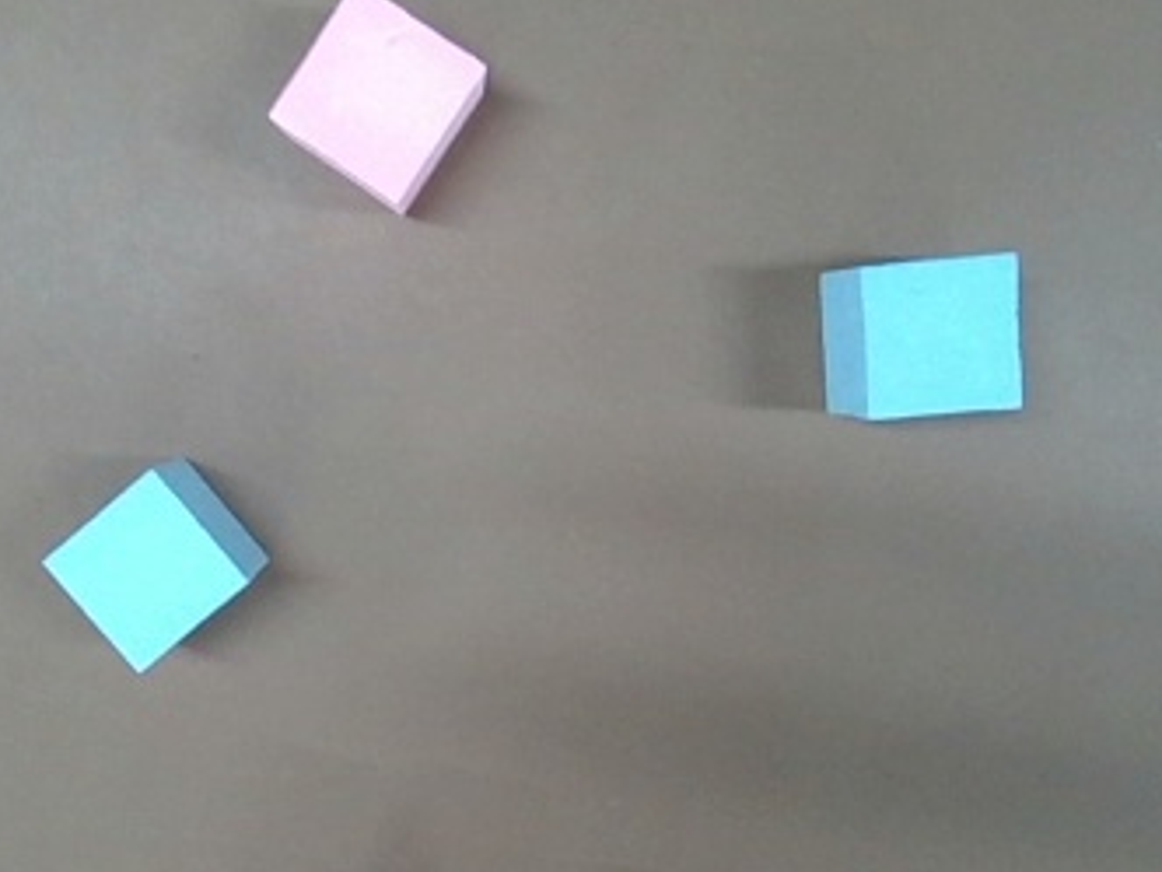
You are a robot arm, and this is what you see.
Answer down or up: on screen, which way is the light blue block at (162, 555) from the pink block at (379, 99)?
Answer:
down
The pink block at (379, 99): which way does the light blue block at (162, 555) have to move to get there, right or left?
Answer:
right
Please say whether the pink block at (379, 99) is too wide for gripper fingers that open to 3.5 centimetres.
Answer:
yes
